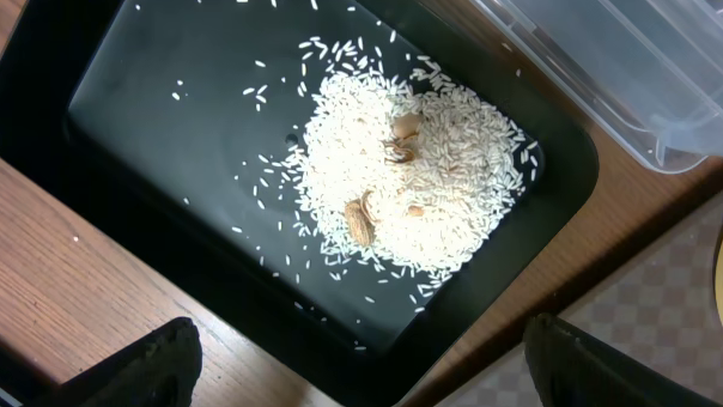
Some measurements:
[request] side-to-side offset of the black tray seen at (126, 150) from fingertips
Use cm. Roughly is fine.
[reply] Left: 14 centimetres
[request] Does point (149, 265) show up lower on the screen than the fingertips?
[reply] No
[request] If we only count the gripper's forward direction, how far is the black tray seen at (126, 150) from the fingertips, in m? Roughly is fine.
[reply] About 0.16 metres
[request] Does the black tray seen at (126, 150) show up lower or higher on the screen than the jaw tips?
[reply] Higher
